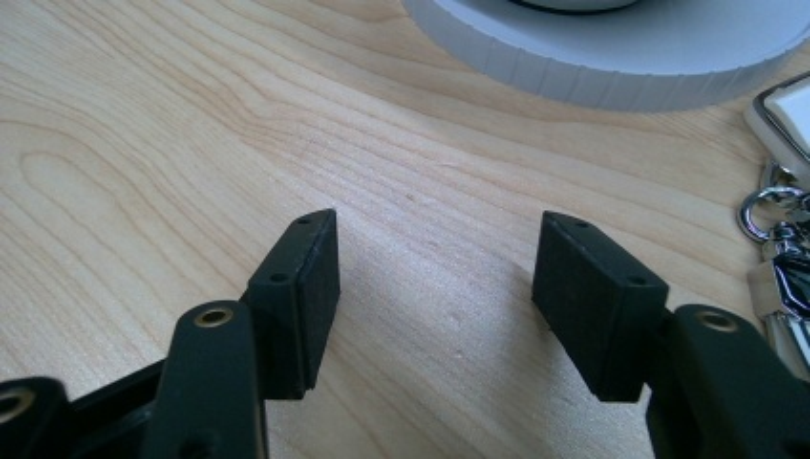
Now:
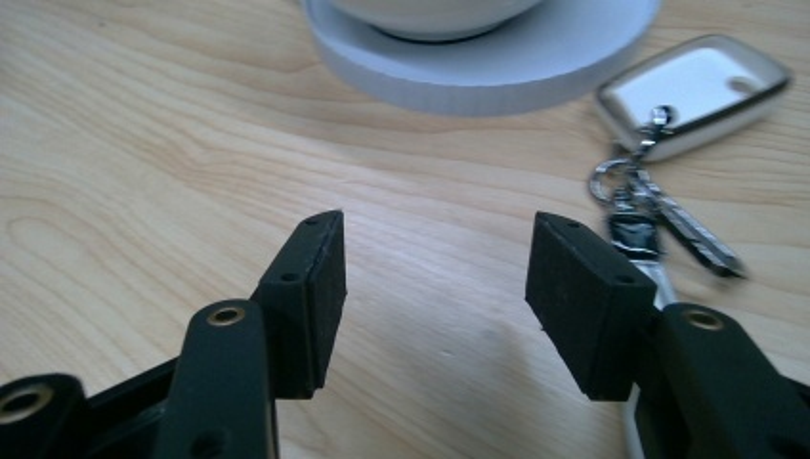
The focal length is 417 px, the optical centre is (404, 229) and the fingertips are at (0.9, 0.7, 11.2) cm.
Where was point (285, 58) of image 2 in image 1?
[366, 4]
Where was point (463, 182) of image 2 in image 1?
[581, 187]
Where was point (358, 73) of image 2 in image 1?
[461, 34]
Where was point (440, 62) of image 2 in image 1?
[569, 36]
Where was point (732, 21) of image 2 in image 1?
out of view
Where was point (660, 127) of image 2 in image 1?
out of view
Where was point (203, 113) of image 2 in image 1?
[265, 56]
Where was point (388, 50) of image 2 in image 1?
[504, 14]
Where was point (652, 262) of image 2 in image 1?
out of view
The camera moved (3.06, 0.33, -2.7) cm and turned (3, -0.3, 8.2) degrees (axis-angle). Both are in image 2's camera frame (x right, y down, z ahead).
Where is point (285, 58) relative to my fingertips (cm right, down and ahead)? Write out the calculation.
Same point in image 1: (366, 4)
Lens distortion: small
With the camera's turn undone = (366, 4) rotated by (-3, 0.3, -8.2) degrees = (340, 39)
Parallax in x = 340 - 285 = 55 px
Pixels from centre = 340 - 404 = -64 px
Depth = (focal length × move right - pixels from centre × move ahead) / parallax = (417 × 3.06 - (-64) × (-2.7)) / 55 = (1276.02 - 172.8) / 55 = 1103.22 / 55 = 20.1 cm
Right of the camera = (x - centre x) × depth / focal length = (285 - 404) × 20.1 / 417 = -5.7 cm
Down from the camera = (y - centre y) × depth / focal length = (58 - 229) × 20.1 / 417 = -8.2 cm
From the fingertips = (right, down, depth) - fingertips = (-5.7, -8.2, 20.1) - (0.9, 0.7, 11.2) = (-6.6, -8.9, 8.9) cm
Between the fingers? no
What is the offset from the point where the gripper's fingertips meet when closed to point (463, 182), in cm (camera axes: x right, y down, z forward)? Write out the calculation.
Same point in image 1: (581, 187)
Lens distortion: small
With the camera's turn undone = (581, 187) rotated by (-3, 0.3, -8.2) degrees = (576, 184)
Parallax in x = 576 - 463 = 113 px
Pixels from centre = 576 - 404 = 172 px
Depth = (focal length × move right - pixels from centre × move ahead) / parallax = (417 × 3.06 - 172 × (-2.7)) / 113 = (1276.02 - (-464.4)) / 113 = 1740.42 / 113 = 15.4 cm
Right of the camera = (x - centre x) × depth / focal length = (463 - 404) × 15.4 / 417 = 2.2 cm
Down from the camera = (y - centre y) × depth / focal length = (182 - 229) × 15.4 / 417 = -1.7 cm
From the fingertips = (right, down, depth) - fingertips = (2.2, -1.7, 15.4) - (0.9, 0.7, 11.2) = (1.3, -2.4, 4.2) cm
Between the fingers? no
